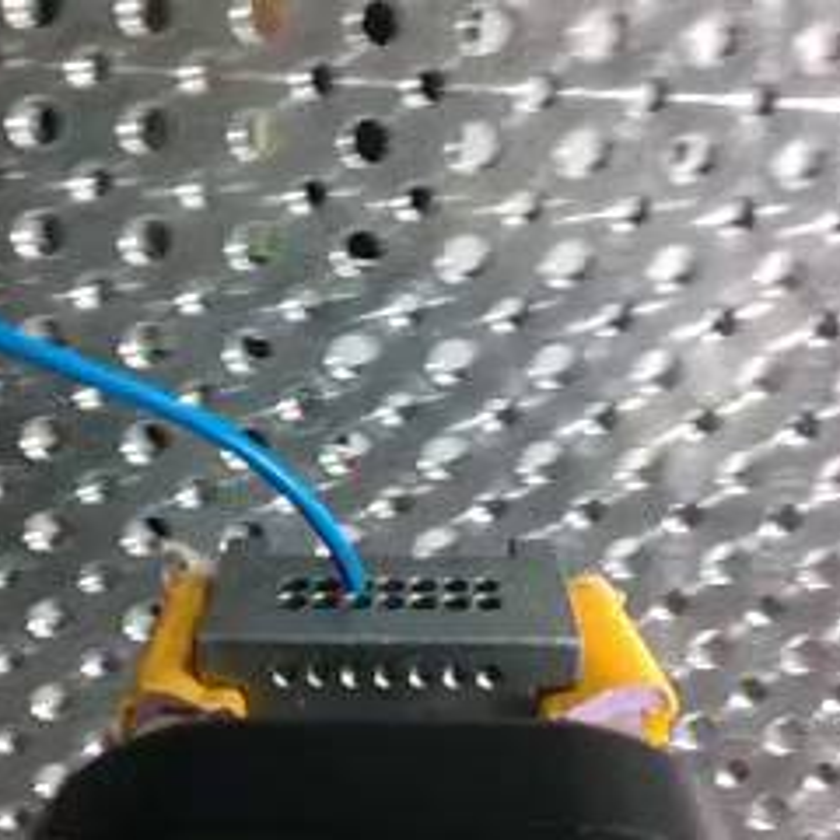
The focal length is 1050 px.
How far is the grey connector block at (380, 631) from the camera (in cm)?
11.4
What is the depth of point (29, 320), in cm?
20.4
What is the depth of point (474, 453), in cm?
21.3
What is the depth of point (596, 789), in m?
0.079
